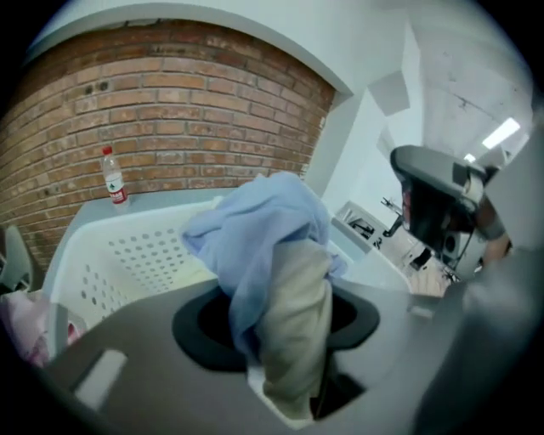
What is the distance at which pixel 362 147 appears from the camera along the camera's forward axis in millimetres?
688

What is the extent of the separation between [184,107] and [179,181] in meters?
0.302

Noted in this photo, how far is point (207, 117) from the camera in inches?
15.60

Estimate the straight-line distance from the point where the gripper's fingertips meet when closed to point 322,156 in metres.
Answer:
0.804

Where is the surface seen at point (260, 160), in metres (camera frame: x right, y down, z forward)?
(-0.058, -0.268, 0.629)

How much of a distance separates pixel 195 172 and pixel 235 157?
0.195 m

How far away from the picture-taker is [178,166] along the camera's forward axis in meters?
0.448

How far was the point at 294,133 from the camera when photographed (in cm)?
62.5

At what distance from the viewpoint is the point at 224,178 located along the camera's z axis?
594 millimetres

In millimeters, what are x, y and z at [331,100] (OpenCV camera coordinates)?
(354, -669, 580)

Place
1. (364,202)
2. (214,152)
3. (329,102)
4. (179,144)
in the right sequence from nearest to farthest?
(179,144)
(214,152)
(329,102)
(364,202)

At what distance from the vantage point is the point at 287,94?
471 mm

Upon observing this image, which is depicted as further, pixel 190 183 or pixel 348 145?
pixel 348 145

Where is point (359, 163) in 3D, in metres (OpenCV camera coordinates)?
(0.631, -0.350, 0.781)

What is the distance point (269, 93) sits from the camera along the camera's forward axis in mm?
437

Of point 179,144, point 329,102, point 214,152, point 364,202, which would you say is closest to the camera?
point 179,144

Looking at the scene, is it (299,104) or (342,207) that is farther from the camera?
(342,207)

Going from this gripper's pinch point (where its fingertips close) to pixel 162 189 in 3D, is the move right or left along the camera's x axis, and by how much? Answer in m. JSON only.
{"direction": "left", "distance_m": 0.487}

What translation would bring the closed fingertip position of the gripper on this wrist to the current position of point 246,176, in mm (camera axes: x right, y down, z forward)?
(-138, -241, 536)

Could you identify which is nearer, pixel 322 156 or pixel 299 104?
pixel 299 104

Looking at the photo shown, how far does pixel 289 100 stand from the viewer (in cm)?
49.5

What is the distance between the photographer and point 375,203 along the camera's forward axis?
88.8cm

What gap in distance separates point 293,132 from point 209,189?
1.722 ft

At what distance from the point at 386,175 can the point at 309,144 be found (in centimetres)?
68.2

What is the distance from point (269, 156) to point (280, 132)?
5.22 inches

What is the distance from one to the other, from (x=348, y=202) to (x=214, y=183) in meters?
1.058
